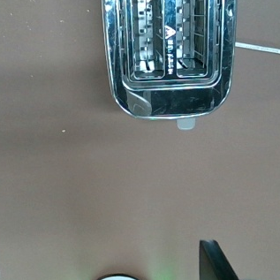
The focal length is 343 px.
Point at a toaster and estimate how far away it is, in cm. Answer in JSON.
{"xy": [169, 16], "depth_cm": 39.8}
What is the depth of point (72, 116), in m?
0.623
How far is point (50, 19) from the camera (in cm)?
57.3
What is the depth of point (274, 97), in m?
0.599
